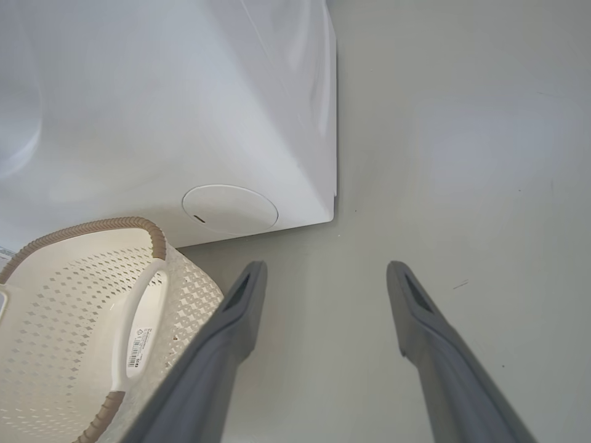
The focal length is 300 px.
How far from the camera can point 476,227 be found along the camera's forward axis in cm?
28.4

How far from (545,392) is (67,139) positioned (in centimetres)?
42.0

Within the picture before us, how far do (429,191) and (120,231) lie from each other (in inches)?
12.99

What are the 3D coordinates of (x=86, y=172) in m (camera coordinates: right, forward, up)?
(-0.192, 0.285, 0.045)

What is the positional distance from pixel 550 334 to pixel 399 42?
1.487 ft

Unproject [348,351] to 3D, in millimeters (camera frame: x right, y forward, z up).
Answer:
(50, 284, -124)

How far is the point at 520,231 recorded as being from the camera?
0.868 ft

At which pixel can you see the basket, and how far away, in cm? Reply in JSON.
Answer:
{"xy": [190, 299], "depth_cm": 30.1}

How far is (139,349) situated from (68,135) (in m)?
0.282

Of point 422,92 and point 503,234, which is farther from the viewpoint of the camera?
point 422,92

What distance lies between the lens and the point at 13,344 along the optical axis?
0.375m

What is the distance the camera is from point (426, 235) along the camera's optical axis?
0.993 ft

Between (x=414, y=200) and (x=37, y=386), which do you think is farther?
(x=37, y=386)

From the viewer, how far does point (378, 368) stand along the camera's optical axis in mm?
265

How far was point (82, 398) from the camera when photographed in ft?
1.327

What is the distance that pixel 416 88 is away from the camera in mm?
405

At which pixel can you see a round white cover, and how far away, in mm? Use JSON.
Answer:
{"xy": [229, 209], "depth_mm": 325}

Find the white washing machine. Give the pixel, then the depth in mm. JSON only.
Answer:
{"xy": [169, 91], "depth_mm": 203}

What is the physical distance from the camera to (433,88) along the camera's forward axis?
15.43 inches

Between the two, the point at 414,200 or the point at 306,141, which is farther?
the point at 414,200
